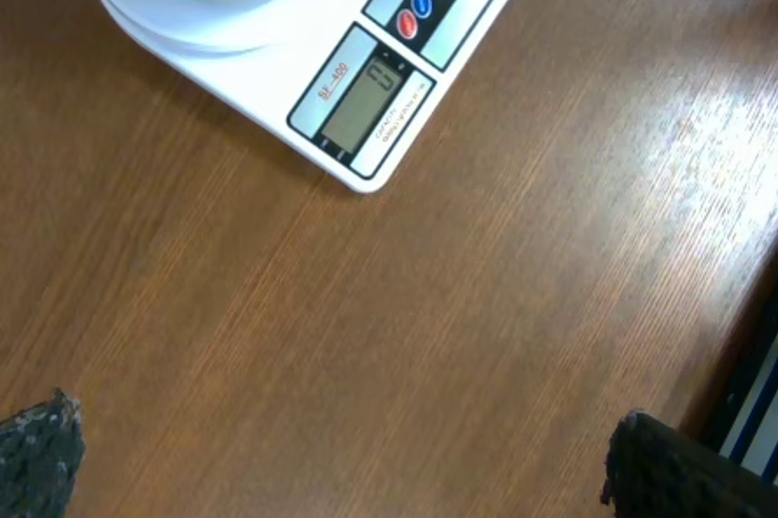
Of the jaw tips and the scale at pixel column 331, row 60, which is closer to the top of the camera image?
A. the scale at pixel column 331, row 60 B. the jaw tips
A. the scale at pixel column 331, row 60
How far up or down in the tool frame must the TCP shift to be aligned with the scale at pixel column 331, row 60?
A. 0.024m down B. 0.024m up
B. 0.024m up
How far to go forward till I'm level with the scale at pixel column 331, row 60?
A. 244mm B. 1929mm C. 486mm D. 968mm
A. 244mm
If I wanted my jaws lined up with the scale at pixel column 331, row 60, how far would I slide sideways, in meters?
0.012m left
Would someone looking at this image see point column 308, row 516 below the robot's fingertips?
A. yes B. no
A. yes
